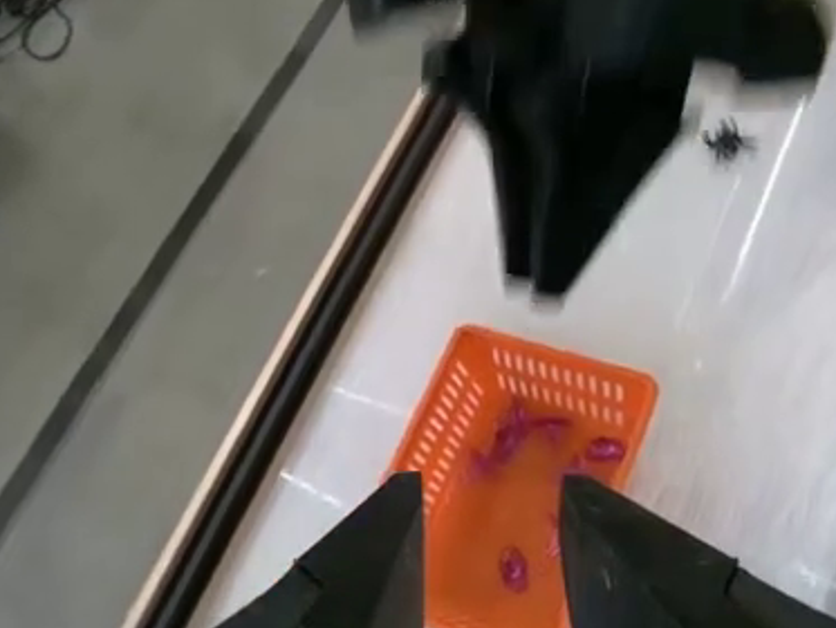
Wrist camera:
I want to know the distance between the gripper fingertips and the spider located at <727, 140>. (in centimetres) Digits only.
43.5
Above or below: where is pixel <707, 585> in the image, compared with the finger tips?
below
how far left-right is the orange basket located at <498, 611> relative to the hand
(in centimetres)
right: 2.7
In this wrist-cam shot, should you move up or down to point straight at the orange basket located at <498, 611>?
down
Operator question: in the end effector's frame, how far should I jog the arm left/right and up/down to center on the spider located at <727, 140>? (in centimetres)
right: 18.1, then up: 4.2
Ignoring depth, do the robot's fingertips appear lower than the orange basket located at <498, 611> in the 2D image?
no
